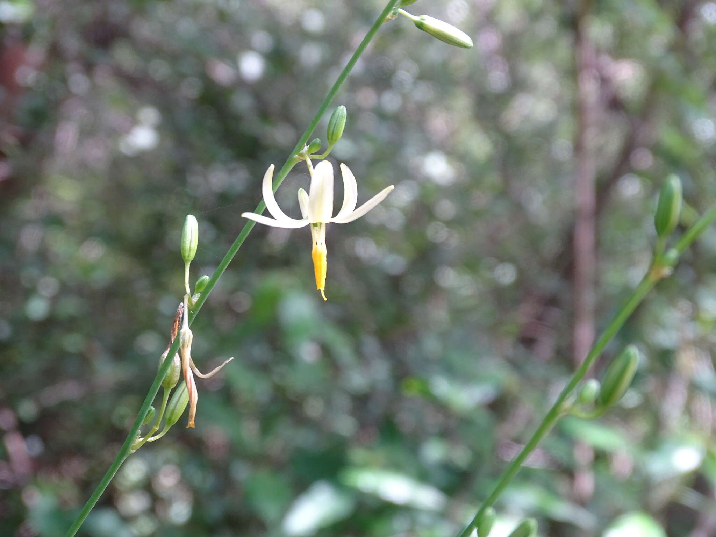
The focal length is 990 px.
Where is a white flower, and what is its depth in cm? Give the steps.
Position in the image: (317, 210)
Endpoints: (244, 217), (392, 185)
Size in pixels = sqrt((392 - 244)**2 + (217 - 185)**2) = 151 px
True size ~ 2.1 cm
Distance from the camera = focal length * true size / size in pixels = 990 * 2.1 / 151 = 13.8 cm
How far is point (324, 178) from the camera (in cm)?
13.6
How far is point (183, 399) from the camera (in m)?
0.130
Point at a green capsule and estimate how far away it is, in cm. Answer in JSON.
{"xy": [668, 207], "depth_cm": 12.3}
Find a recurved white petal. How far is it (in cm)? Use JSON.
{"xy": [276, 222], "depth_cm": 13.8}
